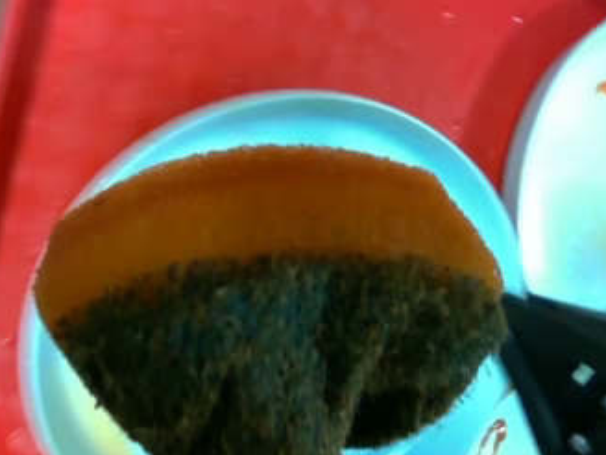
[request] Estimate the distance between the camera and the sponge at pixel (x=272, y=261).
[reply] 61 mm.
[request] In this picture, how far from the camera is point (x=555, y=385)?
[reply] 223 mm.
[request] Which is farther out, point (x=337, y=65) or point (x=320, y=365)?
[reply] Point (x=337, y=65).
